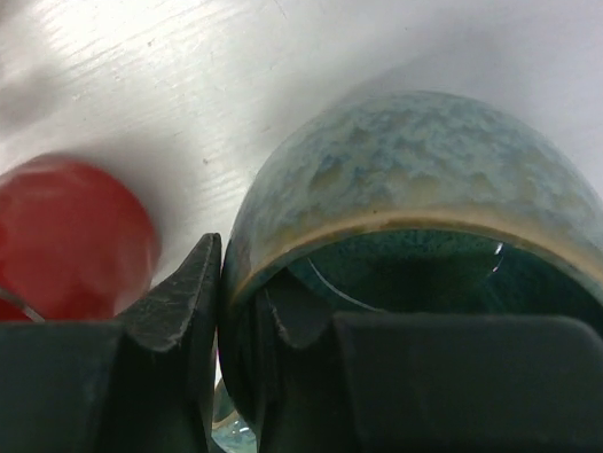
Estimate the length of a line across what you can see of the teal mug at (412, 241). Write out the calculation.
Physical span ≈ 8.5 cm
Edges: (219, 298), (591, 189)
Span in the image = √((591 - 219)² + (298 - 189)²) = 388 px
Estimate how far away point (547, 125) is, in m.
0.166
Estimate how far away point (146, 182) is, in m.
0.194
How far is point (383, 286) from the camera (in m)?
0.166
